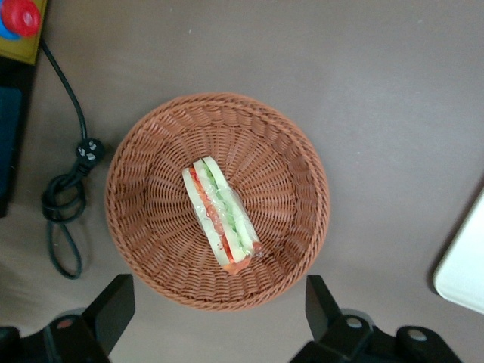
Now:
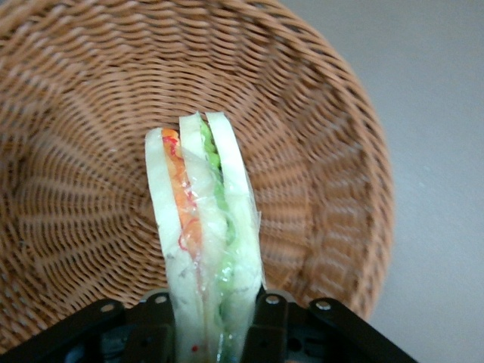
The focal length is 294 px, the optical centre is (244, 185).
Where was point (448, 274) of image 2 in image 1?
[382, 209]
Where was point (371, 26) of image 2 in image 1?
[311, 77]
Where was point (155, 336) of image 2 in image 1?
on the gripper
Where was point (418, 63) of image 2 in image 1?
[344, 92]
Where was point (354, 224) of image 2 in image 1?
[311, 195]
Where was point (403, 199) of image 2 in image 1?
[347, 172]
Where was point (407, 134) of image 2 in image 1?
[344, 135]
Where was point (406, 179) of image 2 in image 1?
[347, 160]
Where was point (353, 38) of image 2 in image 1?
[302, 86]
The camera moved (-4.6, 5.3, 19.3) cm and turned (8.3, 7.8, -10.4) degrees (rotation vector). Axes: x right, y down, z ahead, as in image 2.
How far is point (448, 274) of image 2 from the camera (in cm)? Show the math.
Match in image 1: (382, 209)
Lens distortion: small
Corrected for the turn = (382, 209) rotated by (-8.3, -7.8, 10.4) degrees = (329, 271)
Disparity in x = 329 − 448 = -119 px
Pixels from centre = 329 − 244 = 85 px
Depth = (focal length × move right − pixels from centre × move ahead) / disparity = (294 × (-4.6) − 85 × 19.3) / (-119) = (-1352.4 − 1640.5) / (-119) = -2992.9 / (-119) = 25.2 cm
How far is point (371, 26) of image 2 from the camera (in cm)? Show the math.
Match in image 1: (311, 77)
Lens distortion: small
Corrected for the turn = (311, 77) rotated by (-8.3, -7.8, 10.4) degrees = (282, 134)
Disparity in y = 134 − 26 = 108 px
Pixels from centre = 134 − 185 = -51 px
Depth = (focal length × move down − pixels from centre × move ahead) / disparity = (294 × 5.3 − (-51) × 19.3) / 108 = (1558.2 − (-984.3)) / 108 = 2542.5 / 108 = 23.5 cm
